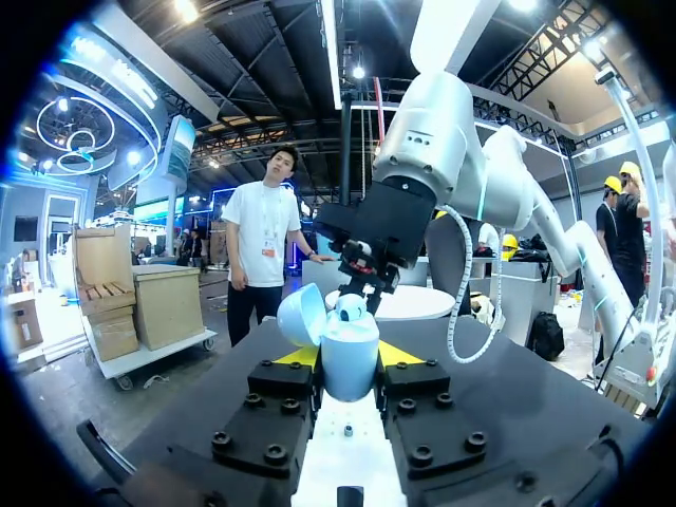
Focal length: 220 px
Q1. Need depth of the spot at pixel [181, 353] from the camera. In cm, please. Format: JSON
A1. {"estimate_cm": 145}

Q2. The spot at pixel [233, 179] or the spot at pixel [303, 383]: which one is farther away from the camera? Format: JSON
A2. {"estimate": "spot at pixel [233, 179]"}

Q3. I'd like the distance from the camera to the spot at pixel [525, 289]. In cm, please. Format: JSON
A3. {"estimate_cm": 145}

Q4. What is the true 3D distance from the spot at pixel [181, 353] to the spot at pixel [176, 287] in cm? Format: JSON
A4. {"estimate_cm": 68}

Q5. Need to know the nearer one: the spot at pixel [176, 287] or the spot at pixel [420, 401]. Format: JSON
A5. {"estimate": "spot at pixel [420, 401]"}

